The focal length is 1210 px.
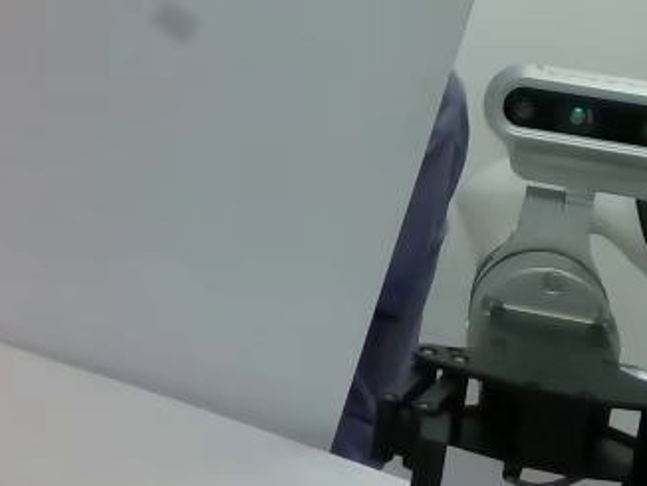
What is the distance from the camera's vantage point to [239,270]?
2.913ft

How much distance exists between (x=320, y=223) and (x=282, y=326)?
0.081 meters

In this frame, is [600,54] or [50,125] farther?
[600,54]

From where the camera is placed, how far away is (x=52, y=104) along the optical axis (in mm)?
879

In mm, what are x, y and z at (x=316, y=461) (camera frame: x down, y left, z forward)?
(152, 5, 851)

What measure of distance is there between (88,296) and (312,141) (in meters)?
0.201

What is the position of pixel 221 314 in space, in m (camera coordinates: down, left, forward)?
(0.052, 0.075, 0.893)

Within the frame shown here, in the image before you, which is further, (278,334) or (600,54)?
(600,54)

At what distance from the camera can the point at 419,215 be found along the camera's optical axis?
3.666ft

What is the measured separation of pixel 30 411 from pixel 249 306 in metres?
0.181

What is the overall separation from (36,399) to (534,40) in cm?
117.3

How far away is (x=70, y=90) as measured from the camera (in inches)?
34.50

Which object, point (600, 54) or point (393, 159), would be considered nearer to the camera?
point (393, 159)

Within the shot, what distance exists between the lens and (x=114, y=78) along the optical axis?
873 mm

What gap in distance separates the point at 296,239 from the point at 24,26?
24.9 centimetres

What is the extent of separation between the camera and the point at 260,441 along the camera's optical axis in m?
0.854

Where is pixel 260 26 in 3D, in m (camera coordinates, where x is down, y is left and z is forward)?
(-0.156, 0.045, 0.862)

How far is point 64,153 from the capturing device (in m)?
0.883

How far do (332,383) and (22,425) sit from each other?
0.778 ft

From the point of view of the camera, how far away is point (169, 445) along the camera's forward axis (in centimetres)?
79.5

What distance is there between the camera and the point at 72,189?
88.7 centimetres
